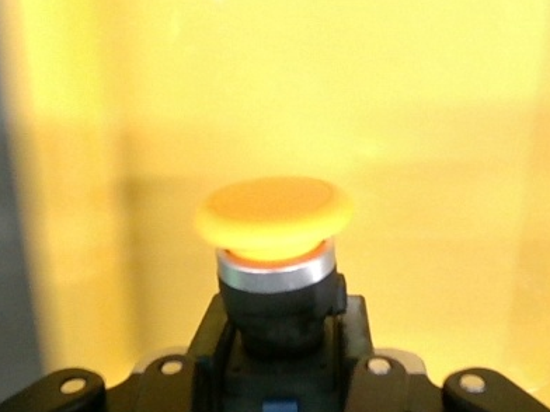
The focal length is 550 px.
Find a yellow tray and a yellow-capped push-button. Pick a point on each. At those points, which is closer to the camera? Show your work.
Yellow tray: pixel (431, 7), depth ≈ 23.3 cm
Yellow-capped push-button: pixel (270, 220), depth ≈ 12.6 cm
Comparison: 12.6 < 23.3
Answer: yellow-capped push-button
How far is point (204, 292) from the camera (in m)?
0.252
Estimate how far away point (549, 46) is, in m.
0.247
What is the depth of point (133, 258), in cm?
24.2
